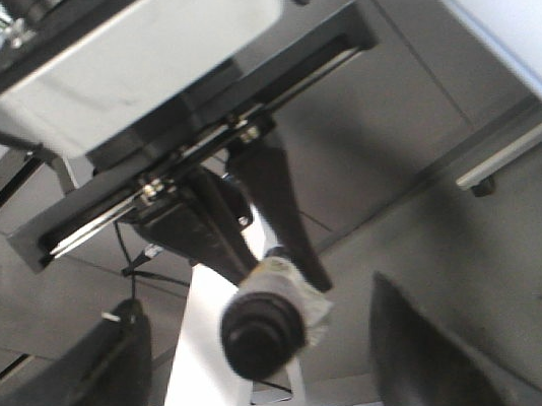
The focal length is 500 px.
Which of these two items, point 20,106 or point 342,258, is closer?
point 20,106

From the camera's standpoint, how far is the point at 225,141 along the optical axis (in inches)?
6.84

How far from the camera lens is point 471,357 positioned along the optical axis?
0.08m

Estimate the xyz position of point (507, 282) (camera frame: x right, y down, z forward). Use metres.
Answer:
(0.483, 0.162, 1.052)

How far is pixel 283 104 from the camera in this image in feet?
0.59

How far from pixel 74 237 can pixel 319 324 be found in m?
0.10

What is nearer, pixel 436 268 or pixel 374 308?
pixel 374 308

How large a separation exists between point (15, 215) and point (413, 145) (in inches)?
32.07

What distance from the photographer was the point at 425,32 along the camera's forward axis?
0.87 meters

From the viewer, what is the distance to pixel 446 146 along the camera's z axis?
1.11 meters

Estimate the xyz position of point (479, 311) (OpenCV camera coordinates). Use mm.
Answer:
(432, 224, 1067)

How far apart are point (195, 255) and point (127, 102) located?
8.3 centimetres

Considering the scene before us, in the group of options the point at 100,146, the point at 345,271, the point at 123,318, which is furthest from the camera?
the point at 345,271

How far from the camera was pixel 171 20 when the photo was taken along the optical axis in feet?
0.37

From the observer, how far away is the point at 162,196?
0.18 m

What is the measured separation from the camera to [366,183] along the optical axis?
3.767 ft

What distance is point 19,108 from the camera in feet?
0.35

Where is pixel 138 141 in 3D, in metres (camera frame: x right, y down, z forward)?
(-0.044, -0.021, 0.166)

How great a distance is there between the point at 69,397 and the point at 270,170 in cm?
11.7

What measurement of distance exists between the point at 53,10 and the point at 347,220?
3.716 ft

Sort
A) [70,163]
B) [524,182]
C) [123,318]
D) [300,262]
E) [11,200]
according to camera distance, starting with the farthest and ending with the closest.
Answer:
[524,182] → [11,200] → [70,163] → [300,262] → [123,318]

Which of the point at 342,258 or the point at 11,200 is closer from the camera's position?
the point at 11,200
